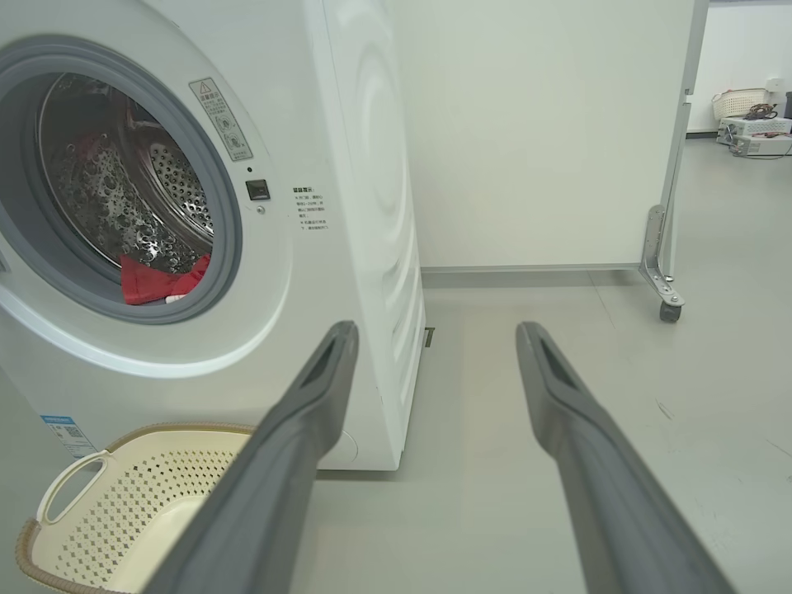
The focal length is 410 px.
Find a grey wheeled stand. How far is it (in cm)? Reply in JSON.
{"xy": [650, 271], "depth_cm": 102.4}
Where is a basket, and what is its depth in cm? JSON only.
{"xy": [731, 104], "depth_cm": 236.8}
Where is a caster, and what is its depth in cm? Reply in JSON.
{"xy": [669, 310], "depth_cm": 90.9}
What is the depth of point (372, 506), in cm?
58.9
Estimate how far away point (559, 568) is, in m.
0.494
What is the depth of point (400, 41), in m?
0.835
